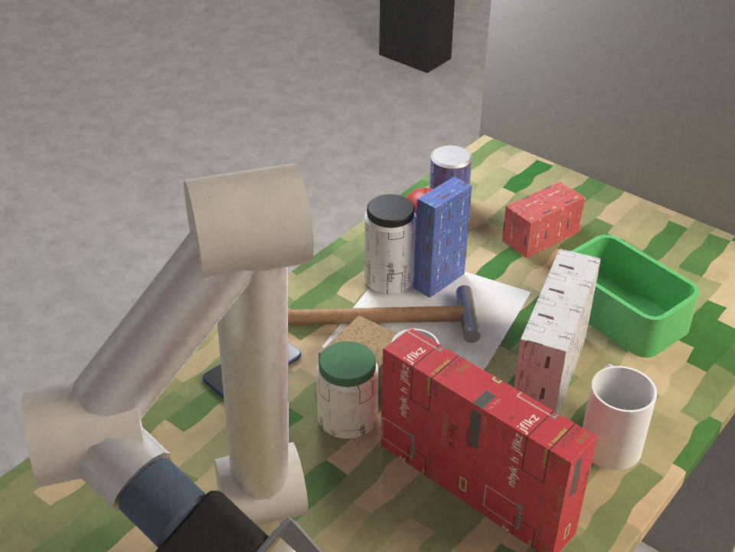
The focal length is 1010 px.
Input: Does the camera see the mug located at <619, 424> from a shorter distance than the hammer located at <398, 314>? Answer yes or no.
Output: Yes.
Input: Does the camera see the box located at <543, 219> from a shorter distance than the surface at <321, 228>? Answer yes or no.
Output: Yes.
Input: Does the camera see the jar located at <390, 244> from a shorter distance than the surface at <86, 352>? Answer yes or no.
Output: Yes.
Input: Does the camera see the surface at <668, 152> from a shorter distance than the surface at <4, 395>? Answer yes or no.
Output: Yes.
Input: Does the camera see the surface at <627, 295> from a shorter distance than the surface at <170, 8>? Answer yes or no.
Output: Yes.
